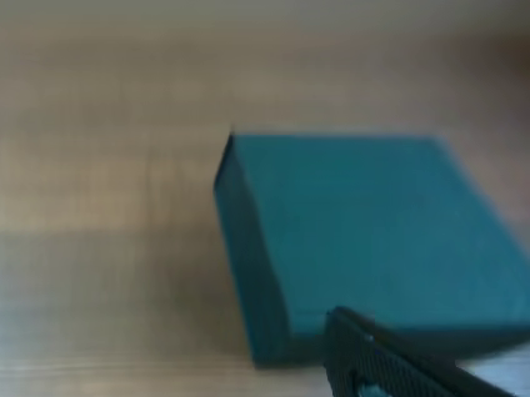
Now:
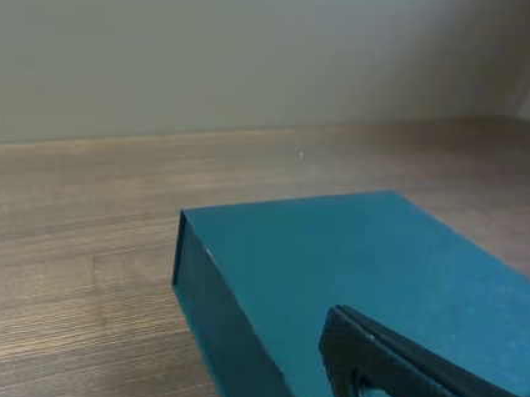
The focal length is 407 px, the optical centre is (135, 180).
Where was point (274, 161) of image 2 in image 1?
[340, 74]
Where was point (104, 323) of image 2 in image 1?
[151, 214]
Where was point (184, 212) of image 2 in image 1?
[233, 135]
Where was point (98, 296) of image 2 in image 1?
[150, 190]
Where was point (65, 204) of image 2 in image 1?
[130, 98]
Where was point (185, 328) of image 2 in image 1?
[217, 229]
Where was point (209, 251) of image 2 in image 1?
[246, 177]
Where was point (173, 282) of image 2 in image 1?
[214, 186]
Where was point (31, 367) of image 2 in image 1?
[95, 238]
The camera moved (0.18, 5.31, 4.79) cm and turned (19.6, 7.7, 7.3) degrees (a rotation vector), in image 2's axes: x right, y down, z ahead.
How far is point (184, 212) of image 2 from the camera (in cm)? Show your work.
Match in image 1: (233, 135)
Lens distortion: small
Corrected for the turn = (233, 135) rotated by (-19.6, -7.7, -7.3) degrees = (180, 267)
Parallax in y = 267 - 212 = 55 px
Pixels from centre = 267 - 180 = 87 px
Depth = (focal length × move down - pixels from centre × move ahead) / parallax = (407 × 5.31 - 87 × 4.79) / 55 = (2161.17 - 416.73) / 55 = 1744.44 / 55 = 31.7 cm
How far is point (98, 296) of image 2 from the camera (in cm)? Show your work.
Match in image 1: (150, 190)
Lens distortion: small
Corrected for the turn = (150, 190) rotated by (-19.6, -7.7, -7.3) degrees = (105, 338)
Parallax in y = 338 - 296 = 42 px
Pixels from centre = 338 - 180 = 158 px
Depth = (focal length × move down - pixels from centre × move ahead) / parallax = (407 × 5.31 - 158 × 4.79) / 42 = (2161.17 - 756.82) / 42 = 1404.35 / 42 = 33.4 cm
